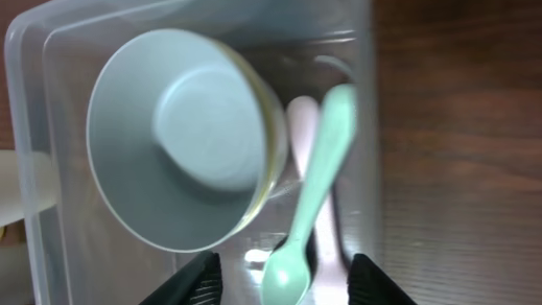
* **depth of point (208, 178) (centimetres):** 22.6
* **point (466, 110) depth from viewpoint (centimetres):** 17.7
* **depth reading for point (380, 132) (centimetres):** 19.7
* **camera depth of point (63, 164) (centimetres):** 19.4
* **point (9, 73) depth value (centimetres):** 17.8
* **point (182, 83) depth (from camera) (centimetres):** 21.7
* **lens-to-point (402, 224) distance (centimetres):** 19.7
